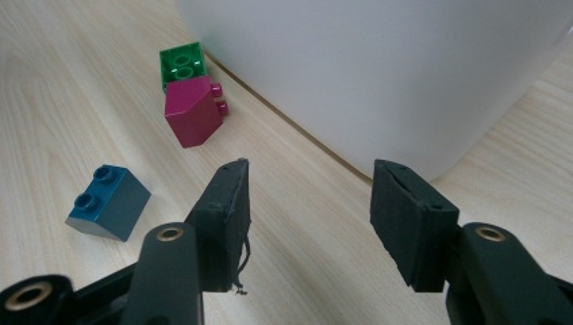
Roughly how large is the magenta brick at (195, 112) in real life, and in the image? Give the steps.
Real span ≈ 4.2 cm
Endpoints: (189, 78), (202, 142)
Apparent span = √((202 - 189)² + (142 - 78)²) = 65 px
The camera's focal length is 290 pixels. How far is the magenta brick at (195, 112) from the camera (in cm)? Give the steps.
Depth = focal length × real span / apparent span = 290 × 4.2 / 65 = 18.7 cm
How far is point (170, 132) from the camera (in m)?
0.209
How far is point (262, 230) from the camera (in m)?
0.162
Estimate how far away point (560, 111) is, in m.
0.193
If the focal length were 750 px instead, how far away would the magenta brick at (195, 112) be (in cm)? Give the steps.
Depth = focal length × real span / apparent span = 750 × 4.2 / 65 = 48.5 cm
